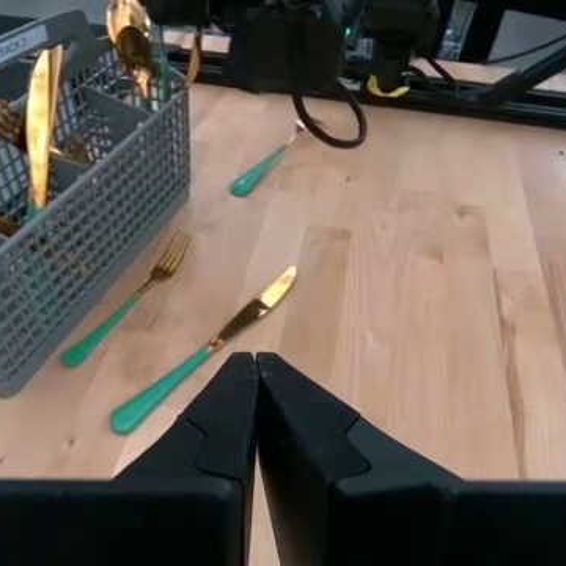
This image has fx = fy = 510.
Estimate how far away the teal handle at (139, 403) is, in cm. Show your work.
Actual size ≈ 8.8 cm
Edge pixels: (112, 430), (191, 355)
Size in the image = √((191 − 112)² + (430 − 355)²) = 109 px
Distance = focal length × actual size ÷ size in the image = 510 × 8.8 ÷ 109 = 41.2 cm
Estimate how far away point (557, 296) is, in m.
0.476
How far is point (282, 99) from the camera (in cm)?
72.9
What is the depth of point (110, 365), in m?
0.425
